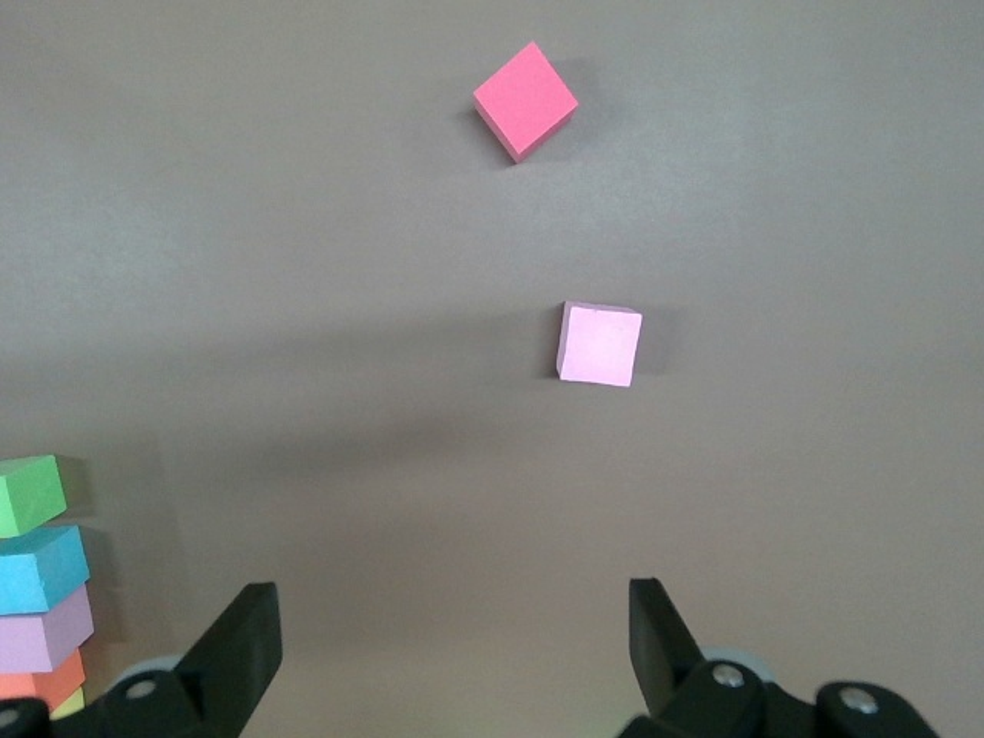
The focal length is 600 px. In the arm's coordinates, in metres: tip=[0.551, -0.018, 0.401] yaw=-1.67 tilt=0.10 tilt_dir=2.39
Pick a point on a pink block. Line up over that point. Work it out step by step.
Pink block: pixel (525, 100)
Spot straight below the gripper: (506, 350)
Gap right in the picture ≈ 0.020 m
Gap up in the picture ≈ 0.206 m
Picture right, in the arm's axes = (cos(yaw), sin(yaw)) = (cos(-1.67), sin(-1.67)) = (-0.099, -0.995)
Picture up, in the arm's axes = (-sin(yaw), cos(yaw)) = (0.995, -0.099)
Move = gap right × picture right + gap up × picture up = 0.020 × (-0.099, -0.995) + 0.206 × (0.995, -0.099) = (0.203, -0.040) m
Goal = tip + move = (0.551, -0.018) + (0.203, -0.040) = (0.754, -0.058) m
Length of the move = √(0.203² + (-0.040)²) = 0.207 m
Already lined up (within 0.02 m)? 0.207 ≥ 0.02, so no
